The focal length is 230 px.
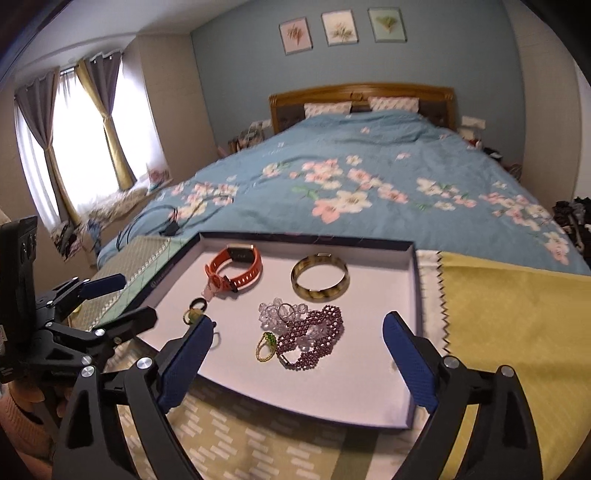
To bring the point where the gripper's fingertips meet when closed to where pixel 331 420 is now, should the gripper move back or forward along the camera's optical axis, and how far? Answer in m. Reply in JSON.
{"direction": "back", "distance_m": 0.023}

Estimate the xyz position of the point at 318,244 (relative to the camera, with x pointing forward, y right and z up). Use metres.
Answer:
(0.264, 0.026, 0.014)

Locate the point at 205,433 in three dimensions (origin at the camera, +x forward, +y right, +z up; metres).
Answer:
(0.127, -0.072, -0.140)

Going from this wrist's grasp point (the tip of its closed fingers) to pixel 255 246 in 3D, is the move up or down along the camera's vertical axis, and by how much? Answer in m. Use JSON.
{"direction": "up", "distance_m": 0.049}

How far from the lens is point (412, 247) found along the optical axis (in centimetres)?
22.2

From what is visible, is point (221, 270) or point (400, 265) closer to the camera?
point (400, 265)

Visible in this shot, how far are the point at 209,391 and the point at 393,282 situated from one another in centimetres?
20.7

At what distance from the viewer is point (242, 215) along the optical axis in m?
0.535

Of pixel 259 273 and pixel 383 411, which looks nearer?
pixel 383 411

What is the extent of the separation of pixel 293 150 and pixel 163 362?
1012 mm

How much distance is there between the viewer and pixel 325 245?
10.33 inches

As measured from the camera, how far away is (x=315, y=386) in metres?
0.154

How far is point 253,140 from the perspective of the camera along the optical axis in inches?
90.60

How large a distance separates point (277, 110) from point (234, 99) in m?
0.643

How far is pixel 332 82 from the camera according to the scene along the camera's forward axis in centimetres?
169.3

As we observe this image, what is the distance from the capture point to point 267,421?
0.444 feet

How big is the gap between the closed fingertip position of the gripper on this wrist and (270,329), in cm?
8.5

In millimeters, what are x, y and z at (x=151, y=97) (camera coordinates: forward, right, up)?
(1574, -1529, 1664)

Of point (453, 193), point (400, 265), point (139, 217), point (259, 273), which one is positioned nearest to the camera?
point (400, 265)

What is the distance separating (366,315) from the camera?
19.9 centimetres

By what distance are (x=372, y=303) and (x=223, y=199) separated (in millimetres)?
753

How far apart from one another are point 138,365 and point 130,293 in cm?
30.1

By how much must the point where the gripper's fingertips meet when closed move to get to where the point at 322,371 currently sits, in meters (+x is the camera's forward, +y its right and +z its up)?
(0.034, 0.019, -0.055)

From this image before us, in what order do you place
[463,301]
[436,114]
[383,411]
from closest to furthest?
[383,411] → [463,301] → [436,114]

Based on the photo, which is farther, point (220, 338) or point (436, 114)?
point (436, 114)

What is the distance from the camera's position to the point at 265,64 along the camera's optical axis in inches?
68.88

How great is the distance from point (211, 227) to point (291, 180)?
10.26 inches
